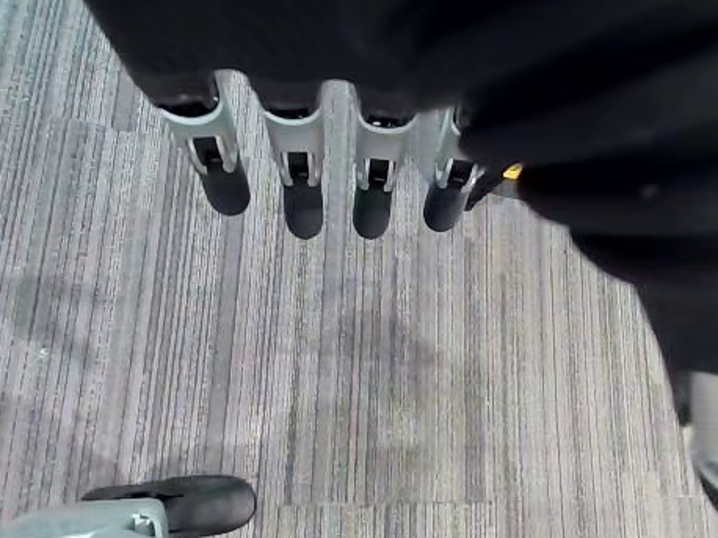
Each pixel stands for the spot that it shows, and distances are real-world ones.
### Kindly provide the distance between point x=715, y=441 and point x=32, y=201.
691 mm or so.

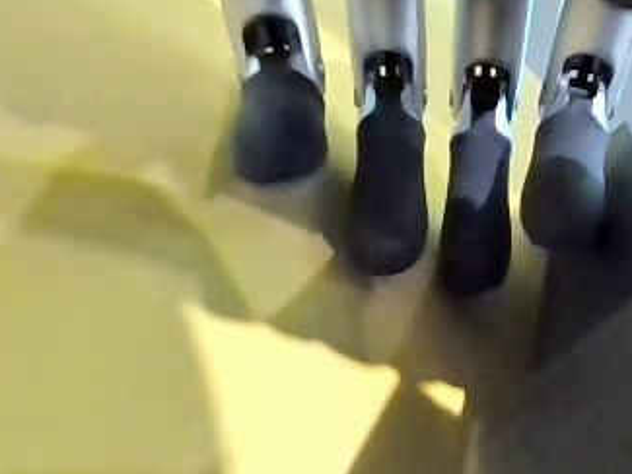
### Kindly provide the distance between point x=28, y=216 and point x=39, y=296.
11 mm or so.

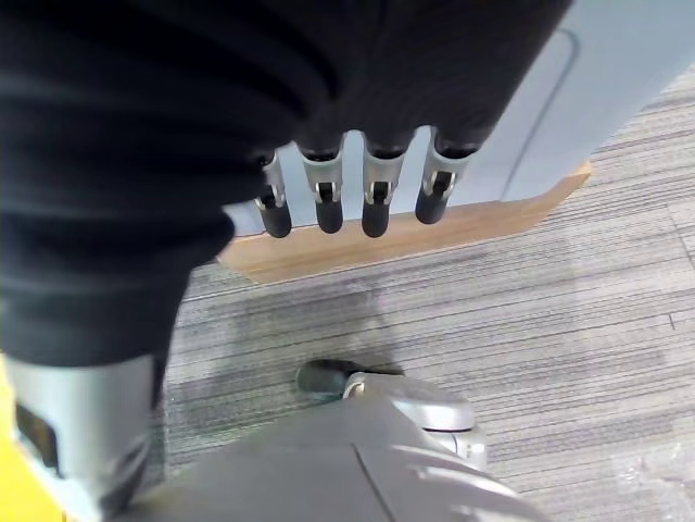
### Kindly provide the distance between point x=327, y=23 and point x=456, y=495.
134 mm or so.

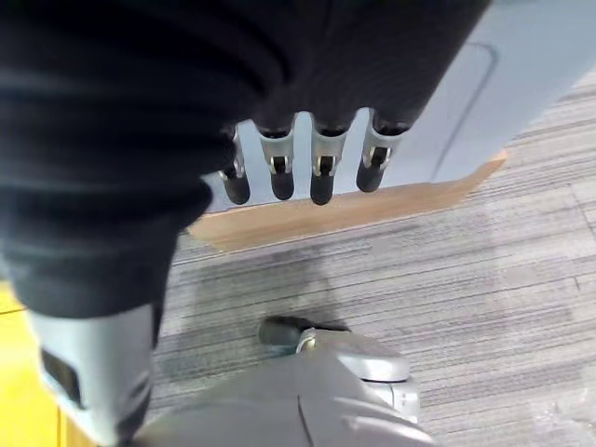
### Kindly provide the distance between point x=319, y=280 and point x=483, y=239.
344 mm or so.

